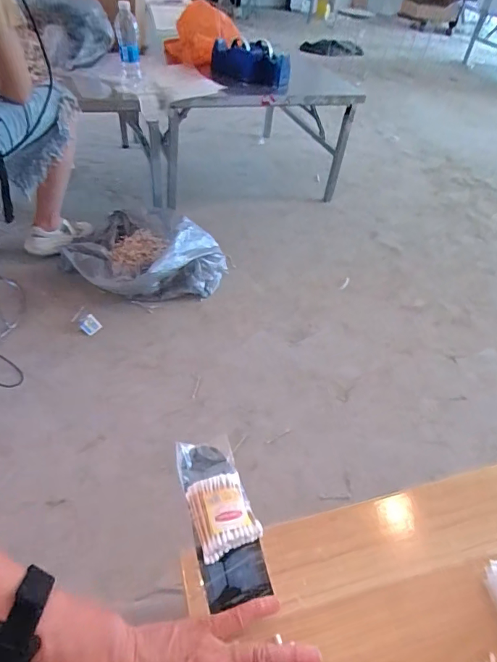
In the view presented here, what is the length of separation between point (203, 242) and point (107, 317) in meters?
0.39

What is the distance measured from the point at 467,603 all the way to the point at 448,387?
3.065ft

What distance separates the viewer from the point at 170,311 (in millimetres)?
1370

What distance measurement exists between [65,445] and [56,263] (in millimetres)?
655

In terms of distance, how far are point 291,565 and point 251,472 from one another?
60.7cm

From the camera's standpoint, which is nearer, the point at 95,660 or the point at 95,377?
the point at 95,660

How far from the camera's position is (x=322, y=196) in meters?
1.96

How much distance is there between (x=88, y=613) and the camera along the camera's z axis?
326mm

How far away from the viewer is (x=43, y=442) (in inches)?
39.71

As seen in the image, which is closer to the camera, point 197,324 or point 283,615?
point 283,615

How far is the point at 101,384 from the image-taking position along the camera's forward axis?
44.65 inches

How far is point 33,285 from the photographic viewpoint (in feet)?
4.46

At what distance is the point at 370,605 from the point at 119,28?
135.8 cm

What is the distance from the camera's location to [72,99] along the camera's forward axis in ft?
3.67

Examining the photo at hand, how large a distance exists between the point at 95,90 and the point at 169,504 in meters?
1.28

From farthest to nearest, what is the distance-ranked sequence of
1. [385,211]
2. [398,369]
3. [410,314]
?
[385,211] > [410,314] > [398,369]

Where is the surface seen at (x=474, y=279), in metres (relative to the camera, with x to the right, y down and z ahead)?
(0.832, -0.188, 1.583)

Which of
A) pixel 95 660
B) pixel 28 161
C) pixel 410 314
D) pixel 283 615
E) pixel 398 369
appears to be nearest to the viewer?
pixel 95 660

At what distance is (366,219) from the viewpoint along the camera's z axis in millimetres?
1848

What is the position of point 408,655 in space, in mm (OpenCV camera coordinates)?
(140, 284, 376)

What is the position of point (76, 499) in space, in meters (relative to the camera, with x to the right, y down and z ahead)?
(-0.374, 0.366, 0.936)

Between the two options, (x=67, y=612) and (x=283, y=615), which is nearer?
(x=67, y=612)

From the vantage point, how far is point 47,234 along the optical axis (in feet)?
4.55
